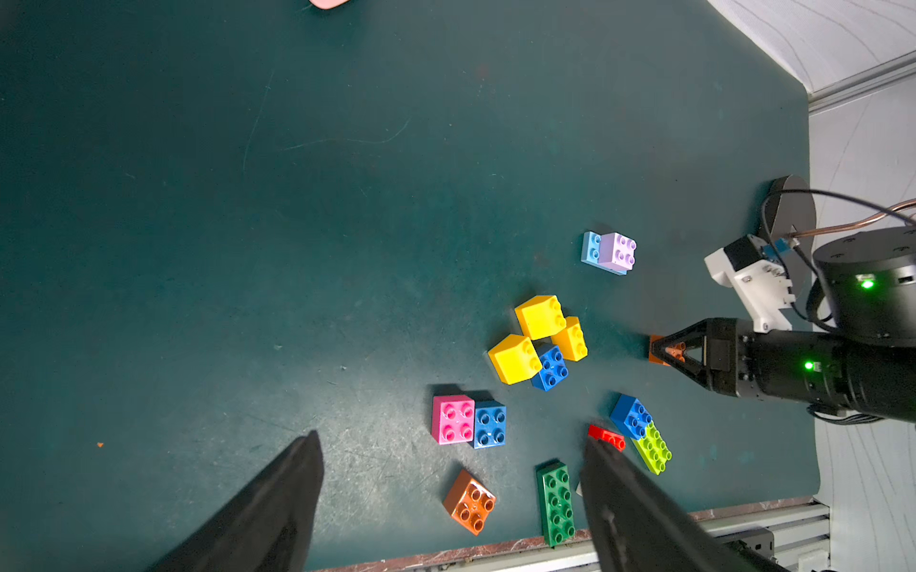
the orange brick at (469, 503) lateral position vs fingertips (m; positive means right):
0.013
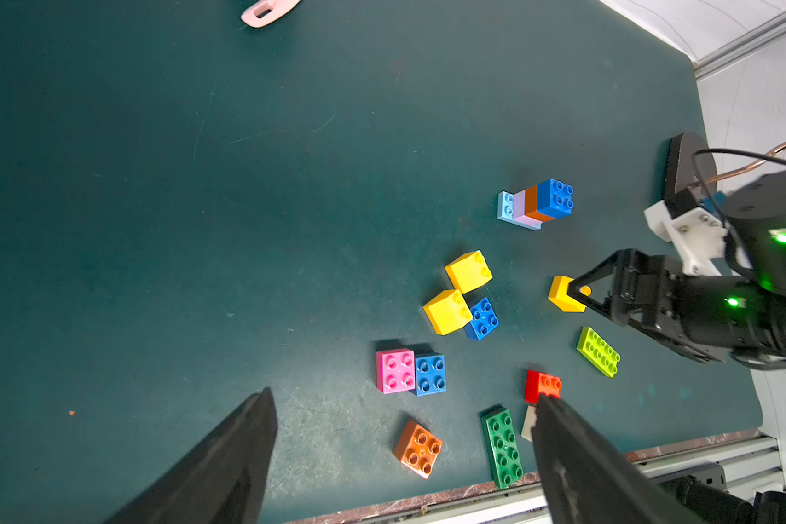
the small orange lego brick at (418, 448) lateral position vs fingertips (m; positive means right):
0.011
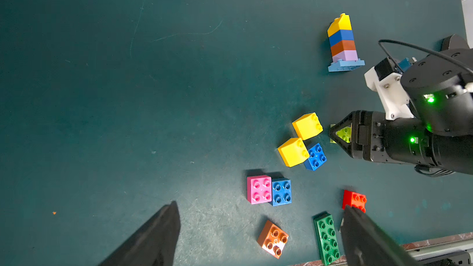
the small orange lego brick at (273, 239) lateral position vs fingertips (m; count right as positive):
0.016
